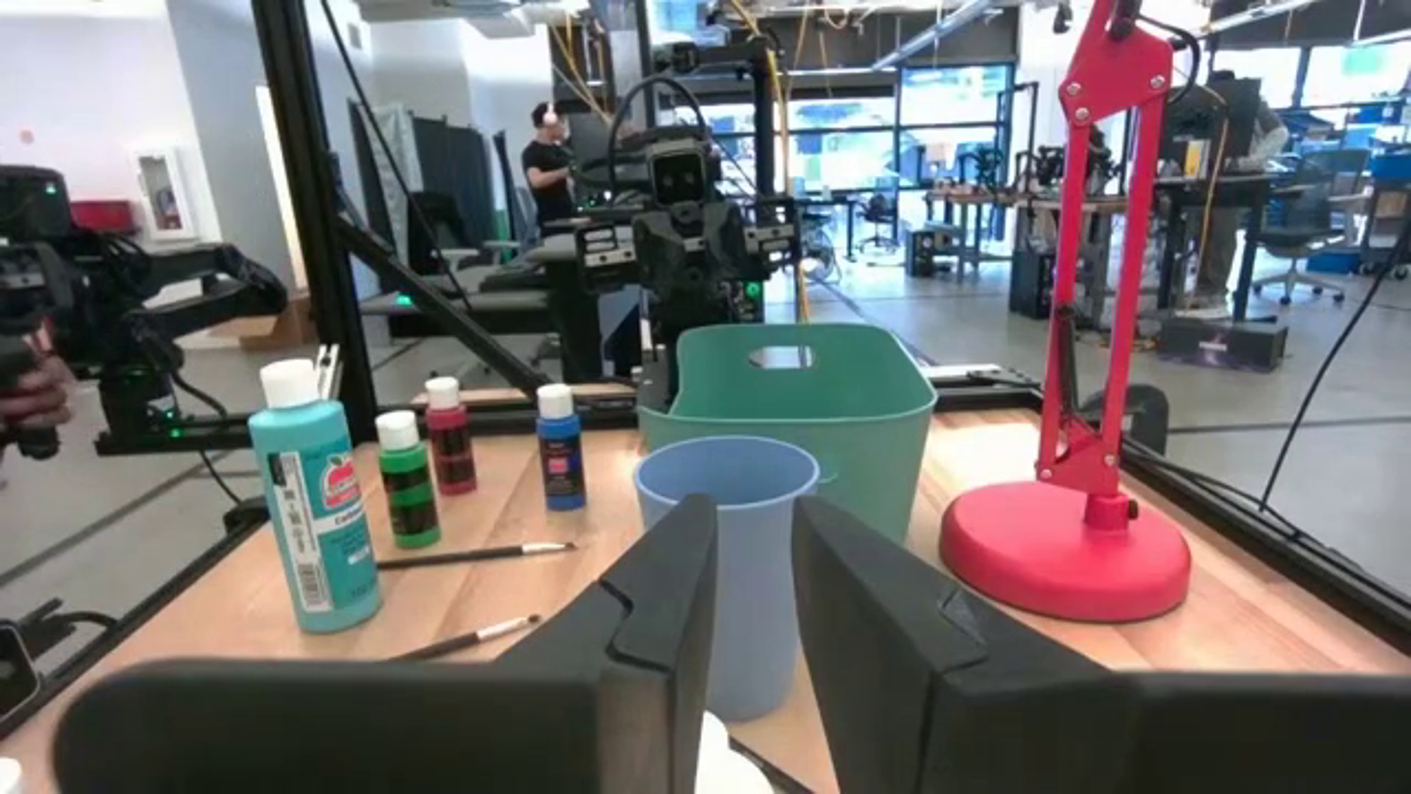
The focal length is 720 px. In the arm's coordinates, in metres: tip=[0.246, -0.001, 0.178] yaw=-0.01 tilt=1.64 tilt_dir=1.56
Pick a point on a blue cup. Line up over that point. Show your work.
Blue cup: pixel (752, 473)
Where the gripper would land: below the picture
Gap right in the picture: about 0.012 m
Gap up in the picture: about 0.242 m
Picture right, in the arm's axes = (cos(yaw), sin(yaw)) = (cos(-0.01), sin(-0.01)) = (1.000, -0.010)
Picture up, in the arm's axes = (-sin(yaw), cos(yaw)) = (0.010, 1.000)
Move = gap right * picture right + gap up * picture up = 0.012 * (1.000, -0.010) + 0.242 * (0.010, 1.000) = (0.014, 0.242) m
Goal = tip + move = (0.246, -0.001) + (0.014, 0.242) = (0.260, 0.241) m
Distance to move = sqrt(0.014^2 + 0.242^2) = 0.242 m
Lined up to begin with (within 0.02 m)? 0.242 >= 0.02, so no
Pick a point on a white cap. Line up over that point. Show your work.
White cap: pixel (287, 378)
Where the gripper would land: below the picture
Gap right in the picture: about -0.245 m
Gap up in the picture: about 0.285 m
Picture right, in the arm's axes = (cos(yaw), sin(yaw)) = (cos(-0.01), sin(-0.01)) = (1.000, -0.010)
Picture up, in the arm's axes = (-sin(yaw), cos(yaw)) = (0.010, 1.000)
Move = gap right * picture right + gap up * picture up = -0.245 * (1.000, -0.010) + 0.285 * (0.010, 1.000) = (-0.242, 0.287) m
Goal = tip + move = (0.246, -0.001) + (-0.242, 0.287) = (0.004, 0.286) m
Distance to move = sqrt((-0.242)^2 + 0.287^2) = 0.375 m
Lined up to begin with (within 0.02 m)? 0.375 >= 0.02, so no
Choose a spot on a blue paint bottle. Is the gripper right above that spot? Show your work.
Blue paint bottle: pixel (300, 426)
Where the gripper would land: below the picture
Gap right in the picture: about -0.237 m
Gap up in the picture: about 0.275 m
Picture right, in the arm's axes = (cos(yaw), sin(yaw)) = (cos(-0.01), sin(-0.01)) = (1.000, -0.010)
Picture up, in the arm's axes = (-sin(yaw), cos(yaw)) = (0.010, 1.000)
Move = gap right * picture right + gap up * picture up = -0.237 * (1.000, -0.010) + 0.275 * (0.010, 1.000) = (-0.234, 0.277) m
Goal = tip + move = (0.246, -0.001) + (-0.234, 0.277) = (0.012, 0.276) m
Distance to move = sqrt((-0.234)^2 + 0.277^2) = 0.363 m
Lined up (within 0.02 m)? 0.363 >= 0.02, so no
